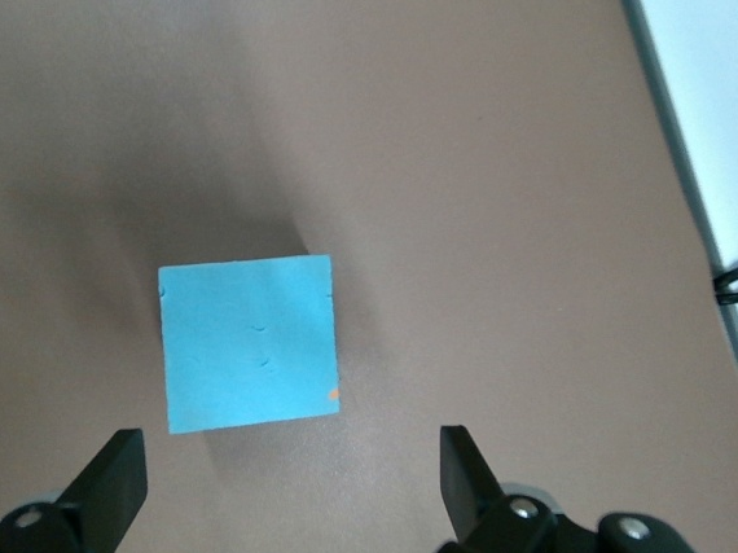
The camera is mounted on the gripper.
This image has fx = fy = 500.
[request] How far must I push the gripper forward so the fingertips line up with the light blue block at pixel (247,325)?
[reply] Close to 1.8 cm.
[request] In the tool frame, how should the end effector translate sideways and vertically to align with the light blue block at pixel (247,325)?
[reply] It's 1.7 cm left and 3.1 cm up in the gripper's frame.
